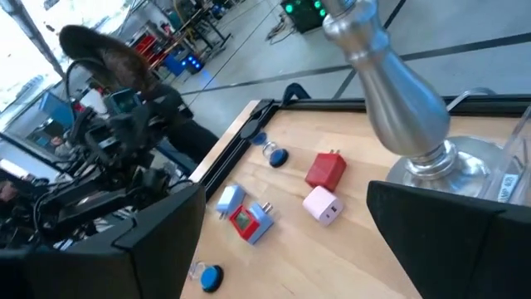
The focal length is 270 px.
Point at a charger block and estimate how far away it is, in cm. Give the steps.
Location: (327, 169)
Edge pixels: (313, 164), (340, 177)
Apparent size = sqrt((340 - 313)**2 + (177 - 164)**2) = 30 px
Actual size ~ 4.8 cm
Depth = focal length * actual size / apparent size = 270 * 4.8 / 30 = 43.2 cm
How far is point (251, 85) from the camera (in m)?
3.51
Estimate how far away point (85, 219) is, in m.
0.60
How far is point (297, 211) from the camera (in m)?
0.44
